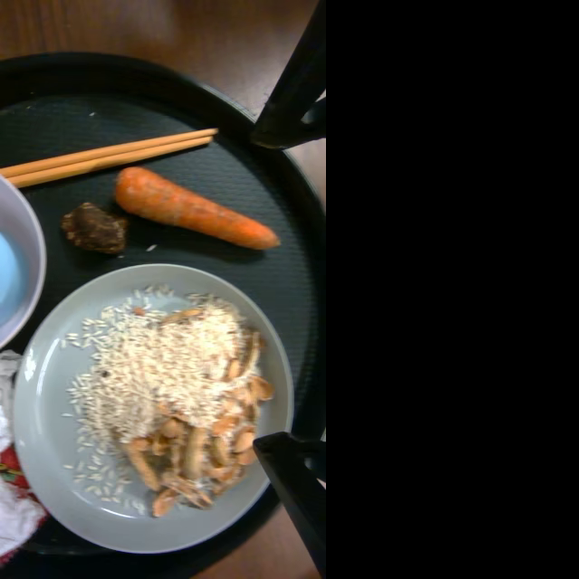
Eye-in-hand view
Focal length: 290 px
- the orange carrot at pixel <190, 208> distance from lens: 20.2 cm
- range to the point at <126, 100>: 22.7 cm
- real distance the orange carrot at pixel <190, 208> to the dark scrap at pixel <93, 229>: 6.7 cm
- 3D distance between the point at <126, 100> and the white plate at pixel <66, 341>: 18.9 cm
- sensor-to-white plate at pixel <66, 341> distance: 20.4 cm
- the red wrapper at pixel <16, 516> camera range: 18.1 cm
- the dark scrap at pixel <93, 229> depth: 19.5 cm
